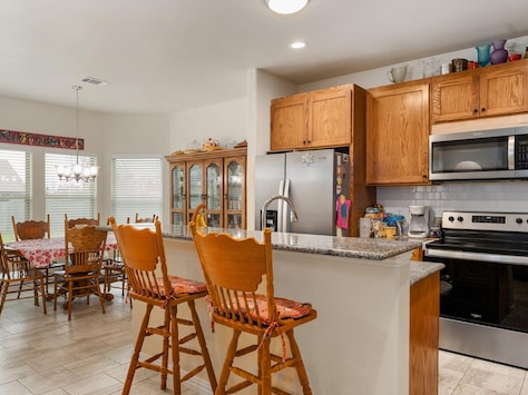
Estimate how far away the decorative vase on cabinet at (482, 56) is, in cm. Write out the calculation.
Opposite edges: (483, 44), (483, 66)
True size ≈ 18.6 cm
Apparent size = 66 - 44 = 22 px
Focal length ≈ 390 px
Depth = focal length · true size / apparent size = 390 · 18.6 / 22 = 329.7 cm
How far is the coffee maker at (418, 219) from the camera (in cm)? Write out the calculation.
Opposite edges: (419, 205), (418, 238)
True size ≈ 31.7 cm
Apparent size = √((419 - 418)² + (238 - 205)²) = 33 px
Depth = focal length · true size / apparent size = 390 · 31.7 / 33 = 374.6 cm
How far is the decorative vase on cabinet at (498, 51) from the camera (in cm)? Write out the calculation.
Opposite edges: (498, 39), (498, 64)
True size ≈ 20.2 cm
Apparent size = 64 - 39 = 25 px
Depth = focal length · true size / apparent size = 390 · 20.2 / 25 = 315.1 cm
